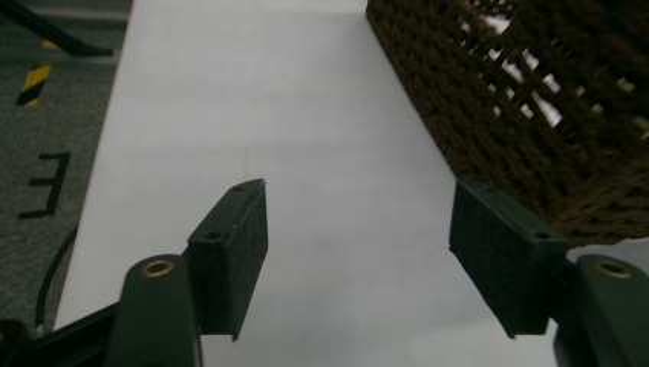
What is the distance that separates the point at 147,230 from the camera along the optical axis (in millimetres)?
158

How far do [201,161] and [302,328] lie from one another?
105mm

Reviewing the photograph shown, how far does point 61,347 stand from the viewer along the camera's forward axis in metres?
0.058

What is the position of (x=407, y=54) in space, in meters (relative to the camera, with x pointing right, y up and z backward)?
(0.062, 0.097, -0.247)

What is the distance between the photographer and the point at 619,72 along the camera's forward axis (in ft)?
0.414

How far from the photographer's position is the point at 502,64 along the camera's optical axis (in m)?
0.171

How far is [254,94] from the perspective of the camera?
0.227 metres

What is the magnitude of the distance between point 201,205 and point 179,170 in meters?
0.026

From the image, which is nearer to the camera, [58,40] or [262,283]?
[262,283]

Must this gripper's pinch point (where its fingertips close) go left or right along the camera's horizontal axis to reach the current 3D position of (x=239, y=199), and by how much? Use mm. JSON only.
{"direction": "left", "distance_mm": 32}

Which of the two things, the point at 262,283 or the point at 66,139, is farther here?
the point at 66,139

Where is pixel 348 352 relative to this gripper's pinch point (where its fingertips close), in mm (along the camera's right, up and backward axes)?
(0, -65, -28)

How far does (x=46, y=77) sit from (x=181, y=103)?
1.202m

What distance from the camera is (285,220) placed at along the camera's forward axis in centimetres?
17.3

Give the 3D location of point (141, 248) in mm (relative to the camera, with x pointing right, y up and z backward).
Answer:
(-84, -30, -152)

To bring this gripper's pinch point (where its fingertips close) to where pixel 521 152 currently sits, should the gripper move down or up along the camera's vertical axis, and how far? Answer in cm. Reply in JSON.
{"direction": "up", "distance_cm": 2.3}

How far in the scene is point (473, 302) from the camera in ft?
0.536

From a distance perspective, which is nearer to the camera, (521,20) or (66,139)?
(521,20)

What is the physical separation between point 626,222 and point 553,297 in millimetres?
158

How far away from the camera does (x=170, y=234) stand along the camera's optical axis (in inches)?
6.23

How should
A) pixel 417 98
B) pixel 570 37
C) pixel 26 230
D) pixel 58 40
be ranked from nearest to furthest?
pixel 570 37, pixel 417 98, pixel 26 230, pixel 58 40

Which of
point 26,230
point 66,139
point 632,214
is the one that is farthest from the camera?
point 66,139

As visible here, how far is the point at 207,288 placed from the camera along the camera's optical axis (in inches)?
2.76

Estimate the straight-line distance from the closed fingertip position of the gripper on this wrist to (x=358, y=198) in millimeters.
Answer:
76

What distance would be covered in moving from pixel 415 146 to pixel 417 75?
0.181 feet

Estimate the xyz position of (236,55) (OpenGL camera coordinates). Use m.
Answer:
(-0.066, 0.096, -0.248)

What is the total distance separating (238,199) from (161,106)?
6.00 inches
